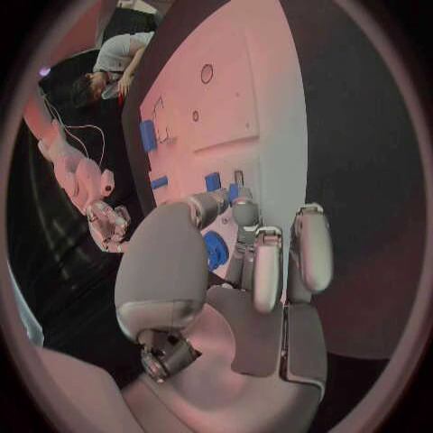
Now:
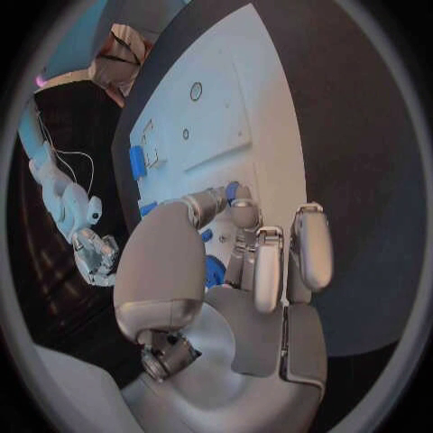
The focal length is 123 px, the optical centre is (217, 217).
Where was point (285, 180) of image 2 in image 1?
[287, 178]
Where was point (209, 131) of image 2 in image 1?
[218, 117]
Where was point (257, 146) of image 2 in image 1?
[264, 140]
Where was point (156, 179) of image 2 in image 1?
[166, 154]
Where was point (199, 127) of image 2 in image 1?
[209, 112]
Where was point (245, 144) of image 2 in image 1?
[252, 137]
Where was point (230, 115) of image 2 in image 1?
[239, 104]
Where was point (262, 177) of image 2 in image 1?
[265, 170]
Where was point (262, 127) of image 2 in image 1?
[271, 122]
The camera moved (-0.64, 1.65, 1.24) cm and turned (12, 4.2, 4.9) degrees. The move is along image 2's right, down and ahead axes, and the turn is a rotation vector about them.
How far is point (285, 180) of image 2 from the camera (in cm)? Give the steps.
In image 1: (287, 178)
Lens distortion: too large to triangulate
Depth by eye ≈ 11.0 cm
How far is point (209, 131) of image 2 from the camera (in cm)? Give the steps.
In image 1: (218, 117)
Lens distortion: too large to triangulate
Depth by eye ≈ 13.6 cm
